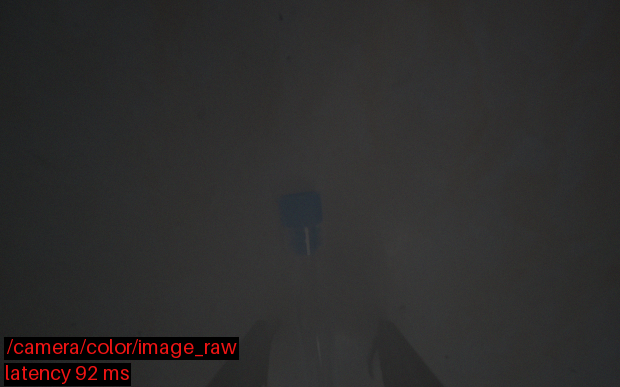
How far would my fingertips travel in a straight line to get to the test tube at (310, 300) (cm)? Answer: About 1.4 centimeters.
